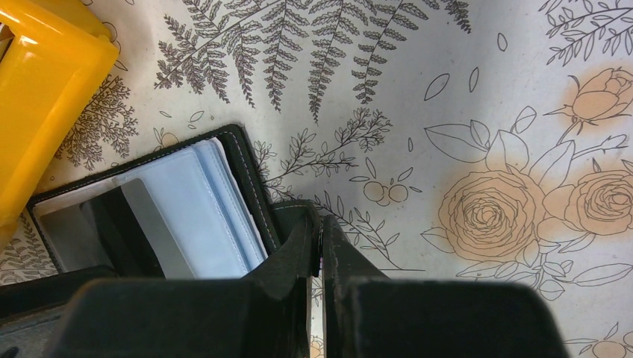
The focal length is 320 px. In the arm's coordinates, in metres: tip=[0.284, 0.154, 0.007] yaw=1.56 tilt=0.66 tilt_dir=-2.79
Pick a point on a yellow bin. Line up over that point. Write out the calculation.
Yellow bin: at (60, 56)
Where the gripper would land: (320, 218)
Offset right in the picture ~ -0.091 m
Offset up in the picture ~ 0.072 m
Picture right, in the arm's axes = (cos(yaw), sin(yaw)) = (cos(1.56), sin(1.56)) = (0.011, 1.000)
Picture up, in the arm's axes = (-sin(yaw), cos(yaw)) = (-1.000, 0.011)
Move = offset right * picture right + offset up * picture up = -0.091 * (0.011, 1.000) + 0.072 * (-1.000, 0.011) = (-0.073, -0.090) m
Goal = tip + move = (0.284, 0.154) + (-0.073, -0.090) = (0.211, 0.064) m
Length of the move = sqrt((-0.073)**2 + (-0.090)**2) = 0.116 m
Lined up already (within 0.02 m)? 0.116 >= 0.02, so no
